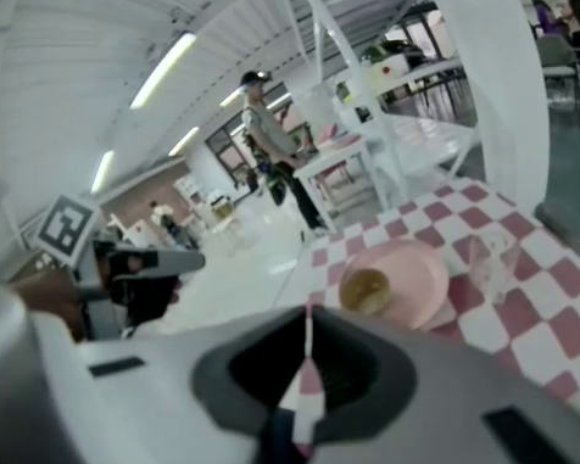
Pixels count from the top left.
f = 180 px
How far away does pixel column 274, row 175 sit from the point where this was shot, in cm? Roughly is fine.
About 171 cm from the camera.
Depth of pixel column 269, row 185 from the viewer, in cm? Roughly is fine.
About 174 cm from the camera.
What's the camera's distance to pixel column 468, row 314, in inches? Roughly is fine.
Roughly 9 in.
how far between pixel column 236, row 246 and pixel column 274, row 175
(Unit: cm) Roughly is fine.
The distance is about 188 cm.
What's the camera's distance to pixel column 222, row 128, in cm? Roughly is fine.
It's roughly 479 cm from the lens.
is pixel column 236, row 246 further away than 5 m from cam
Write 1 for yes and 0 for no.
0
